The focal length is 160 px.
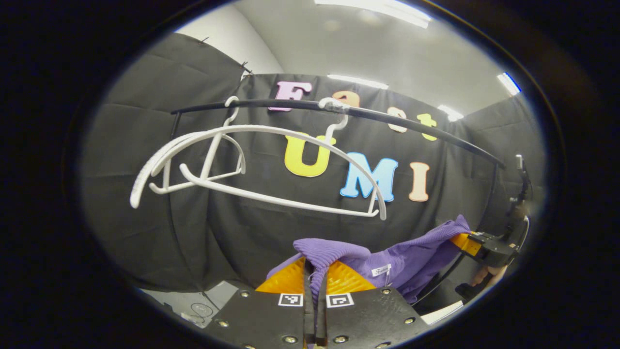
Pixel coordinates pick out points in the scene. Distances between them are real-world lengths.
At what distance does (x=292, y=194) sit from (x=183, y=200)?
74.6 cm

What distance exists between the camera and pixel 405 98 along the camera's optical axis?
1.02 meters

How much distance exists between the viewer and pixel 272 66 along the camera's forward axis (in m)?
2.24

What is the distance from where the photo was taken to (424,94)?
7.034ft

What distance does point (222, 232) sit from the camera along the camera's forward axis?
0.91 meters

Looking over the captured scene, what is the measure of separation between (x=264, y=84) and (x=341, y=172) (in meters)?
1.14

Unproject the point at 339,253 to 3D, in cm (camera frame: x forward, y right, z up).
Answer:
(12.4, 2.7, -7.8)

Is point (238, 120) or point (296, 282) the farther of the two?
point (238, 120)

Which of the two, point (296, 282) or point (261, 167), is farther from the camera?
point (261, 167)

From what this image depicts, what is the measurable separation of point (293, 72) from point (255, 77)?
2452mm

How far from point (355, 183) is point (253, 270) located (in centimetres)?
98.8

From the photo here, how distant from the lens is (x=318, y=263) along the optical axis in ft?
0.35

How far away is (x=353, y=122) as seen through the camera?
3.404ft

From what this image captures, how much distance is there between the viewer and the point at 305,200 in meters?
0.95

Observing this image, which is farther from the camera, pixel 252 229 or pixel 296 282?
pixel 252 229

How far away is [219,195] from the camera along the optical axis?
0.94 metres

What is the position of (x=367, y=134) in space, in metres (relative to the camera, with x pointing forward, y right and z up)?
(1.013, 0.414, 0.353)

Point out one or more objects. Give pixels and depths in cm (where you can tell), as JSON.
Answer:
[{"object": "rail", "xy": [388, 120], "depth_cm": 24.1}, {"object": "purple garment", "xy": [406, 256]}]
